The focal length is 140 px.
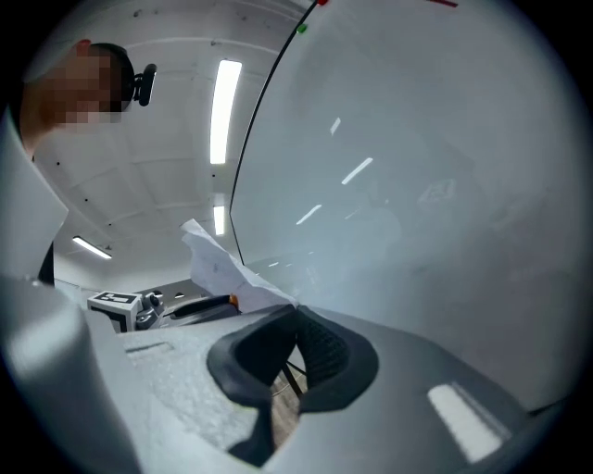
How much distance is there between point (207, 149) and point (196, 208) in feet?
5.431

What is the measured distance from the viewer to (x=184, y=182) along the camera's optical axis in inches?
96.32

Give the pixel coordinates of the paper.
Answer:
(218, 264)

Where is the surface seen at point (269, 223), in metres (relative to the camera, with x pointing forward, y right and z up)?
(0.401, -0.082, 0.034)

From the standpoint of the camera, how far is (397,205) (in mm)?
135

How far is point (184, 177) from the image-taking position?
235.0cm

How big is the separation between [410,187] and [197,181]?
11.747ft

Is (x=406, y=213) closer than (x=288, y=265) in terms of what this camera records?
Yes

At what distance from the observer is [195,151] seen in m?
2.037

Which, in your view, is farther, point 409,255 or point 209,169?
point 209,169

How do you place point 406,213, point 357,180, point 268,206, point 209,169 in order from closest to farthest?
point 406,213
point 357,180
point 268,206
point 209,169

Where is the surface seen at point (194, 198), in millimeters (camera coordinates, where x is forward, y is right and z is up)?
(2881, -2504, 886)

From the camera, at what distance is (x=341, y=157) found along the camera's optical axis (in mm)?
178

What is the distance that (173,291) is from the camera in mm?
3470

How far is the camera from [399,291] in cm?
14.4

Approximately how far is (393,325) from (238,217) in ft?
2.366

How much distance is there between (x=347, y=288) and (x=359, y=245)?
0.075 meters

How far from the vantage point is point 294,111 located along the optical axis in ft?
0.772
